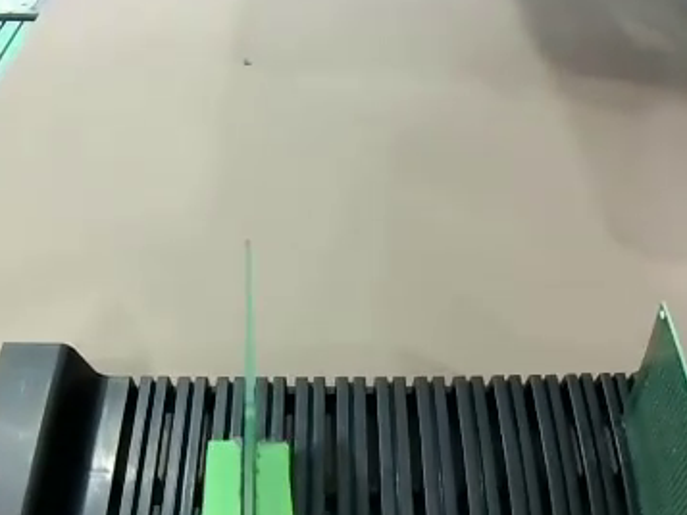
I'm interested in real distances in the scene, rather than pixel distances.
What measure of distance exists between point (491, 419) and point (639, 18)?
1.384 ft

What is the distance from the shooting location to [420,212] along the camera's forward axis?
0.363 m

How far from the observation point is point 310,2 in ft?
1.690

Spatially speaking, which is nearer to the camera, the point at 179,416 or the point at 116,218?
the point at 179,416

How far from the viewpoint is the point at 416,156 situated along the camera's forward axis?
0.393m

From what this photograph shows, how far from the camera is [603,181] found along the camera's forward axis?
1.263 ft

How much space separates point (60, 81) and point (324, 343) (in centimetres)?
29.1

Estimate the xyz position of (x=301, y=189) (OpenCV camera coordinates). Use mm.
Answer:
(-23, -37, 374)

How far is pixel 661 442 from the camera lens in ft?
0.687

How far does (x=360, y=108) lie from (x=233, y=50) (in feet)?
0.372

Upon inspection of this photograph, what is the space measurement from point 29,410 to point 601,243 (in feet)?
0.946

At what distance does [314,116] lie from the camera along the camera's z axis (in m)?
0.417

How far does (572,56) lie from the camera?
475mm

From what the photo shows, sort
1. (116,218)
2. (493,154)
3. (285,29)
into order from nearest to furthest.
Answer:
1. (116,218)
2. (493,154)
3. (285,29)

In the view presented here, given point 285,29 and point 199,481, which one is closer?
point 199,481

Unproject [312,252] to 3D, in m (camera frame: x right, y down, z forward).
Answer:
(-0.015, -0.002, 0.343)

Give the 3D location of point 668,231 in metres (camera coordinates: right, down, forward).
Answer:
(0.185, -0.017, 0.361)

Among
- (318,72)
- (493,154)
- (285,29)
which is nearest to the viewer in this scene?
(493,154)

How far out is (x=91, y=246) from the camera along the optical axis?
345 mm

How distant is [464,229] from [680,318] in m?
0.122

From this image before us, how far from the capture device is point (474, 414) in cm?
26.1

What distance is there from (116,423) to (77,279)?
0.108 metres

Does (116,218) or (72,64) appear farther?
(72,64)
